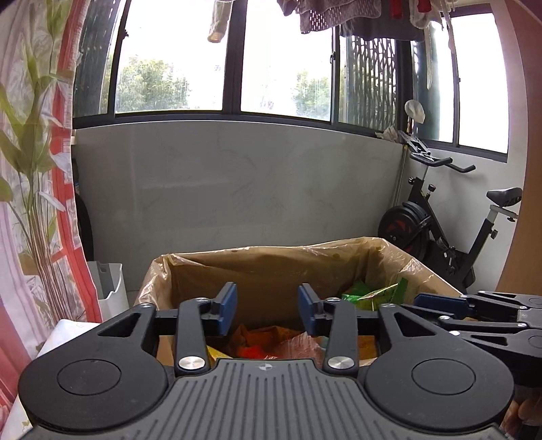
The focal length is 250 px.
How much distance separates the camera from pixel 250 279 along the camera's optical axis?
0.312 meters

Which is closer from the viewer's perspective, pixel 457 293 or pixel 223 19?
pixel 457 293

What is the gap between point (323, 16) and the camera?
962 mm

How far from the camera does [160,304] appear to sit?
0.216 m

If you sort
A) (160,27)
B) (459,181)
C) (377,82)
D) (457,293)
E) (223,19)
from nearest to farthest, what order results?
(457,293), (223,19), (160,27), (459,181), (377,82)

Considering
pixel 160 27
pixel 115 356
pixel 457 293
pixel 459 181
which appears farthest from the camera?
pixel 459 181

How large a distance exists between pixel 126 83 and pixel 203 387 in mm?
1633

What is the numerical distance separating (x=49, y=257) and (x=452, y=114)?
7.921 ft

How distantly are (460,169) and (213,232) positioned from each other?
1.693 m

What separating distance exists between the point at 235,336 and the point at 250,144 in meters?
1.270

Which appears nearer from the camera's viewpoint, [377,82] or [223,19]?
[223,19]

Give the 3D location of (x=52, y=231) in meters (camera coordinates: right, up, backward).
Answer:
(-0.529, -0.005, -0.461)

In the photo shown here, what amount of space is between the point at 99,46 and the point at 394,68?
2.413 m

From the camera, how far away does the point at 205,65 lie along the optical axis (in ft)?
4.210

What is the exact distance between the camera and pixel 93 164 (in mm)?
1123

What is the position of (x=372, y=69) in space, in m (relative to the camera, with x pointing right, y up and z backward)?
(0.925, 1.403, -1.758)

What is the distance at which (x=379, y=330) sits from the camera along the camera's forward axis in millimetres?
84

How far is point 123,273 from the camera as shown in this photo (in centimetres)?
136.9

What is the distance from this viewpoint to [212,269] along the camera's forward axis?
0.974 ft

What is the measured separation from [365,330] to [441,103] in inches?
88.60

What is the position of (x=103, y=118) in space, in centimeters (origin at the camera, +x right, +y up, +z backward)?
(-93.4, 63.3, -113.5)

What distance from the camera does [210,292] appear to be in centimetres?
30.2
